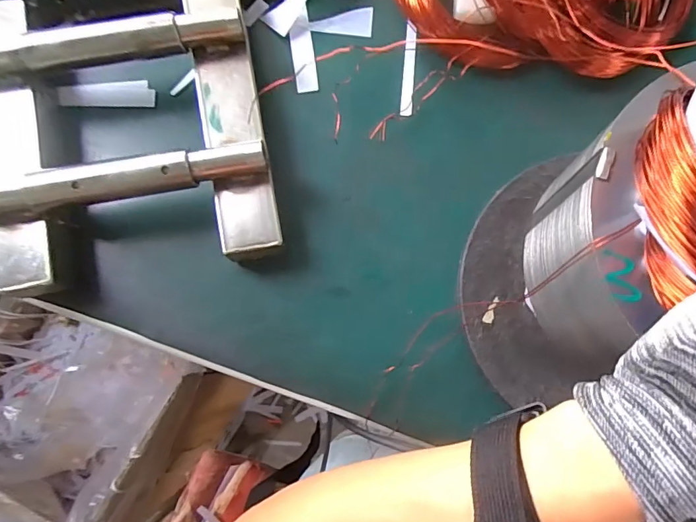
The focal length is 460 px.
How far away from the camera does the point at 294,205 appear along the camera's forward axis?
0.332 metres

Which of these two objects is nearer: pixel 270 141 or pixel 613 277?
pixel 613 277

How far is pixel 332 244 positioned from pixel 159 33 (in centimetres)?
17.0

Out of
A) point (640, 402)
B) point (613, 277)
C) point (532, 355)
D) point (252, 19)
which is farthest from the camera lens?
point (252, 19)

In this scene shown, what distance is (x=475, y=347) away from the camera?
294mm

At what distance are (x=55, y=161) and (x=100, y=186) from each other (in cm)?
7.1

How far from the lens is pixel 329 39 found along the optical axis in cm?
36.3

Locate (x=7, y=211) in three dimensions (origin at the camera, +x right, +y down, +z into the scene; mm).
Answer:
(-206, -29, 312)

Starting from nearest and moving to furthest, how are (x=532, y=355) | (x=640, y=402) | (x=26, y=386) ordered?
(x=640, y=402)
(x=532, y=355)
(x=26, y=386)

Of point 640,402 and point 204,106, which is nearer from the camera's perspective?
point 640,402

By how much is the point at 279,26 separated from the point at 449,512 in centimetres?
34.5

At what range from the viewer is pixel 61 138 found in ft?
1.157

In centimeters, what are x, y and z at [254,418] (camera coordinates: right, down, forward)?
(-19.4, 33.9, 99.5)

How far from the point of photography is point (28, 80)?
342 millimetres

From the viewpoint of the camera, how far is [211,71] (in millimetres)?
331

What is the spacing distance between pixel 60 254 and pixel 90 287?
0.027 m

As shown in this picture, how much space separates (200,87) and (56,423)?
612 millimetres

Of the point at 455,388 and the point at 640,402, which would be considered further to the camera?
the point at 455,388

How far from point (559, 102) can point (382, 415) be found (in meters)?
0.264

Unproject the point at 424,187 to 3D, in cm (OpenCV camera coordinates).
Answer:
(5.6, -5.2, 33.1)

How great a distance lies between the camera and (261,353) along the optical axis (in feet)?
1.028

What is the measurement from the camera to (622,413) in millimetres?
160

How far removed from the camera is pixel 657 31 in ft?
1.122
